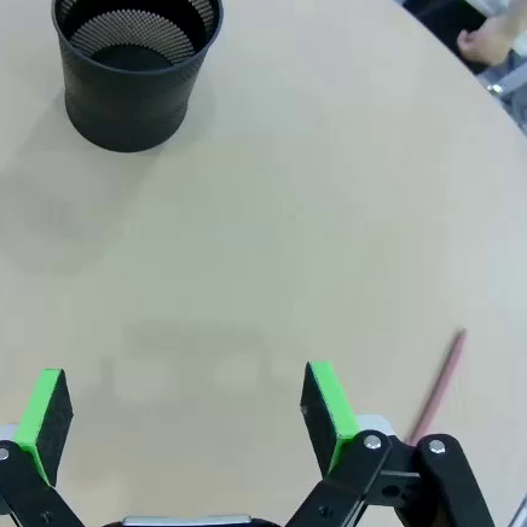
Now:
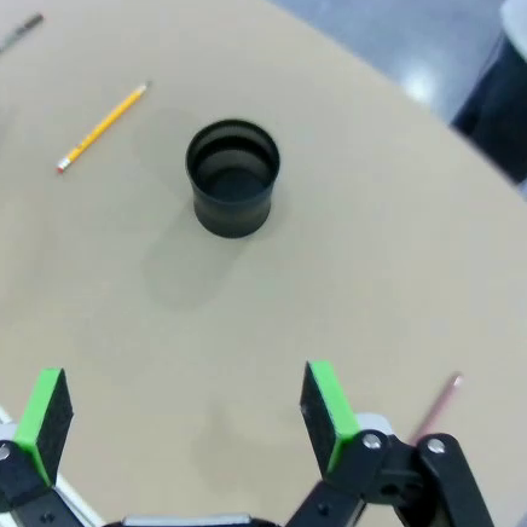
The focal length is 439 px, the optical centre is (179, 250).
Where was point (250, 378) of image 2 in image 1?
[181, 370]
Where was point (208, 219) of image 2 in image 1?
[93, 117]
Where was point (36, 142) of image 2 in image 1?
out of view
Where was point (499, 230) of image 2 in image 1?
[480, 141]
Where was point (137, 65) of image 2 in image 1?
out of view
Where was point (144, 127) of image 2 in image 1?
out of view
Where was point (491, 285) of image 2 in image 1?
[479, 209]
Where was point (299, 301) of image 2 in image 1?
[241, 242]
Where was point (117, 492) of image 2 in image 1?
out of view
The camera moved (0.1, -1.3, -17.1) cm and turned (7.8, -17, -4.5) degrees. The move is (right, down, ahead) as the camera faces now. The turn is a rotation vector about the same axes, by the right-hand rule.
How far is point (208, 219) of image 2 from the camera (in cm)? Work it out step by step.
In image 1: (93, 117)
Lens distortion: too large to triangulate
Depth by eye ~ 43.2 cm
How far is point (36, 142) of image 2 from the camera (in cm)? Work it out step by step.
In image 1: out of view, so can't triangulate
Depth by eye ~ 51.8 cm
